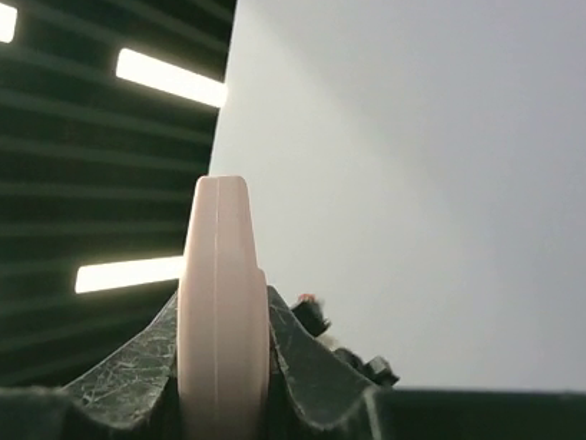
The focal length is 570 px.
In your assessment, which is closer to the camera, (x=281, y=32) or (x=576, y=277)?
(x=576, y=277)

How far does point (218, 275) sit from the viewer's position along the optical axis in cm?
10.4

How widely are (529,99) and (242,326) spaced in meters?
0.696

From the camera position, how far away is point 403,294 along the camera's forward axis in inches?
30.59

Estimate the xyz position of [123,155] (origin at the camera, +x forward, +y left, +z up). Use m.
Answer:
(2.626, 0.806, 0.307)

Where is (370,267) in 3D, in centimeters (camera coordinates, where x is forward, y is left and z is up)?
(79.5, -10.5, -6.6)

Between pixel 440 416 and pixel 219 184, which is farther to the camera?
pixel 219 184

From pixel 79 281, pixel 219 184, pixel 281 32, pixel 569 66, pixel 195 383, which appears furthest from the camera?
pixel 79 281

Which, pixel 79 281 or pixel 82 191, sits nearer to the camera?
pixel 82 191

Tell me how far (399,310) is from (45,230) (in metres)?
1.992

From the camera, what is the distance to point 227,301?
0.330 feet

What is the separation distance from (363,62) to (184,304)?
73.9 cm

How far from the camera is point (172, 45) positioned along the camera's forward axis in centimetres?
269.2

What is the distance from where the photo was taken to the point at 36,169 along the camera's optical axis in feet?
7.226

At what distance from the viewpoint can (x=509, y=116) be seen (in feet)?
2.354

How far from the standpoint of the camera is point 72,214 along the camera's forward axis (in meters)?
2.467

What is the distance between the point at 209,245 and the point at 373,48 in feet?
2.391

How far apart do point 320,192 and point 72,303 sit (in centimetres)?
221.2

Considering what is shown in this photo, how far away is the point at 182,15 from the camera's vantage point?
2.682 m

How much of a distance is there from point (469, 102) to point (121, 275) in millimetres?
2465

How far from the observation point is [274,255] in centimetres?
85.8

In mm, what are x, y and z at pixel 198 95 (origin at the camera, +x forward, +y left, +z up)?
(2916, 497, 650)

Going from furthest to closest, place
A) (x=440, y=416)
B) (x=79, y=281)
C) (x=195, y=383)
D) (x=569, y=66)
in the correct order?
1. (x=79, y=281)
2. (x=569, y=66)
3. (x=195, y=383)
4. (x=440, y=416)
